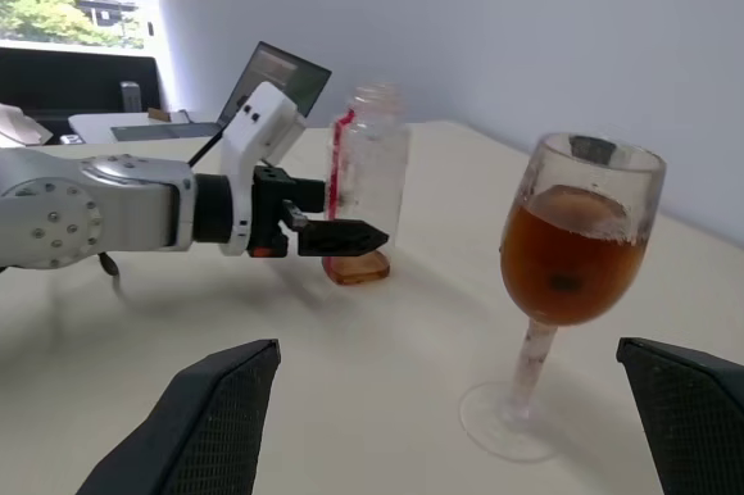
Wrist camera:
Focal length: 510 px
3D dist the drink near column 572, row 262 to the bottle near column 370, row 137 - 0.187 m
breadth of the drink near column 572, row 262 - 0.061 m
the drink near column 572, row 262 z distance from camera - 0.220 m
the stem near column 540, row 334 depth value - 0.268 m
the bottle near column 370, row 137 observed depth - 0.348 m
